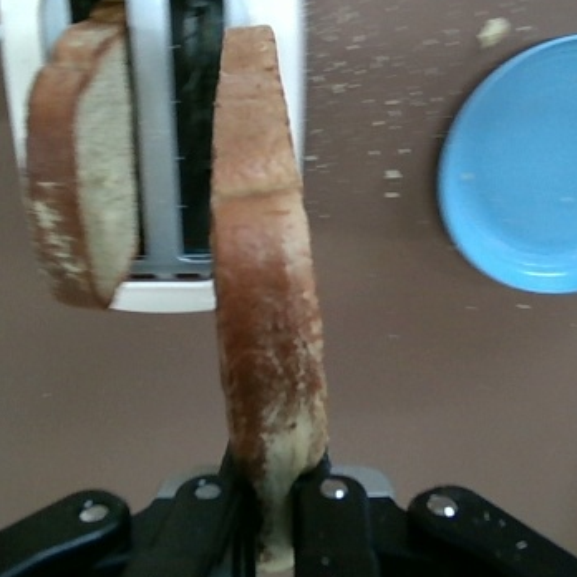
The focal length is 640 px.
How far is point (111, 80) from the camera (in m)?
0.259
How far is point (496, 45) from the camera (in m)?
0.445
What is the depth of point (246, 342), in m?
0.111
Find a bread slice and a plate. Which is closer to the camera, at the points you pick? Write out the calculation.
Bread slice: pixel (78, 184), depth ≈ 22.1 cm
Plate: pixel (576, 164), depth ≈ 47.7 cm
Comparison: 22.1 < 47.7
Answer: bread slice
